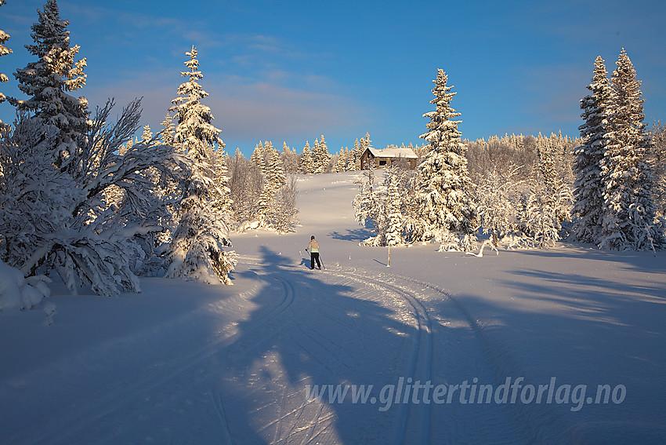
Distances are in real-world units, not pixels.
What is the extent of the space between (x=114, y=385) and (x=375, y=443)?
13.6ft

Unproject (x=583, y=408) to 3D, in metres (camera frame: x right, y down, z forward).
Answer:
(3.05, 2.26, 4.46)

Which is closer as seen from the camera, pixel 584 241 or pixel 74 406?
pixel 74 406

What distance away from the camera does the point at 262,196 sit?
53438mm

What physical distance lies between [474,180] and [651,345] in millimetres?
35077

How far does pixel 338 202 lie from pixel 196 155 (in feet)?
181

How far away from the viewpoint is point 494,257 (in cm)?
2170

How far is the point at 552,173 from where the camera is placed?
50.1 meters

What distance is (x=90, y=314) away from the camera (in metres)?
7.70

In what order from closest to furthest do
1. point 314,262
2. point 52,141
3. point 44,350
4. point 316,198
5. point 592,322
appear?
point 44,350
point 592,322
point 52,141
point 314,262
point 316,198

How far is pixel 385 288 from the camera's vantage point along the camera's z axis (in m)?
14.1

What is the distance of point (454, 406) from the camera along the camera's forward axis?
505 cm

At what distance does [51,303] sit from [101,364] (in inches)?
75.4

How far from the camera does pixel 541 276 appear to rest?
14180 mm

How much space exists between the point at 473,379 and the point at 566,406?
148 cm

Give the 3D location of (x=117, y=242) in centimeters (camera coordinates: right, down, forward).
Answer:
(-539, 51, 920)

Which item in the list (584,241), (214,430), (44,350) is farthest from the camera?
(584,241)

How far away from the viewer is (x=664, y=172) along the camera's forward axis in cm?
2808

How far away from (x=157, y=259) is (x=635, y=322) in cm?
1410

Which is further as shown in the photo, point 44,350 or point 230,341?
point 230,341

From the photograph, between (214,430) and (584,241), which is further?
(584,241)

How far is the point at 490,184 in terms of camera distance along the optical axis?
28219mm

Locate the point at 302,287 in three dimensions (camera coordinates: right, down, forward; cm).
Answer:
(-120, 259, 1464)
